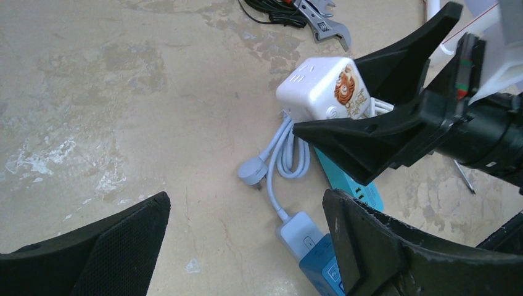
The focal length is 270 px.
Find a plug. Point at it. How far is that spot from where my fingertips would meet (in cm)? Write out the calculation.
Where the fingertips would meet: pixel (251, 194), depth ~ 14.8 cm
Plug: pixel (253, 169), depth ~ 33.7 cm
Forward = object depth - fingertip depth = 33.7 - 14.8 = 18.9 cm
Right of the fingertips ~ -0.8 cm
Down from the fingertips ~ 0.1 cm
Distance = sqrt(forward**2 + right**2 + down**2) = sqrt(18.9**2 + (-0.8)**2 + 0.1**2) = 18.9 cm
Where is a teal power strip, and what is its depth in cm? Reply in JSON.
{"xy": [342, 182], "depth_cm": 35.5}
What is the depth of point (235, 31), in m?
0.415
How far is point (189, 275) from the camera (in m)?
0.306
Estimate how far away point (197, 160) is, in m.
0.344
